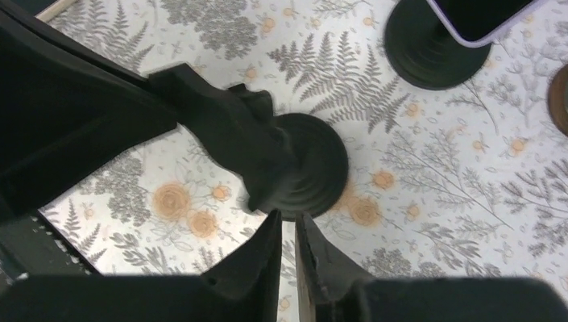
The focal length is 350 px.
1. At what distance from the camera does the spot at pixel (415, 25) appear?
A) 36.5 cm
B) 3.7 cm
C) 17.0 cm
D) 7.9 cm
A
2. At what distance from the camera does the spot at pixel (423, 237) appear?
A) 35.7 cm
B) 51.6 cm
A
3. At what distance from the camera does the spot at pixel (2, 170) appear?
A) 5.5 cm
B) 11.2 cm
B
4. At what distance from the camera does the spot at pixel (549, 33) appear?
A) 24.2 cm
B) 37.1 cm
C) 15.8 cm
B
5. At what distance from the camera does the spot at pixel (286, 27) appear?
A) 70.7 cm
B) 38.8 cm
B
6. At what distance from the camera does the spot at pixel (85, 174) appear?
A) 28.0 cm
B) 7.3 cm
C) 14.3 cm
C
